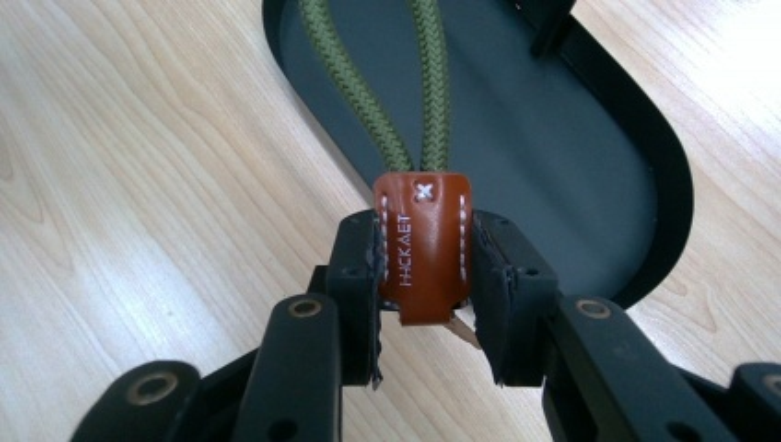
Which way, left or right, should the black oval tray at (568, 151) be dragged across the image to reach the orange tag?
A: right
B: left
B
Is the black oval tray at (568, 151) a place that the orange tag reaches by moving closer to the camera or farther from the camera?
A: farther
B: closer
A
Suppose the fingers open to 32 mm. Is the orange tag too wide to slip between them?
A: Yes
B: No
B
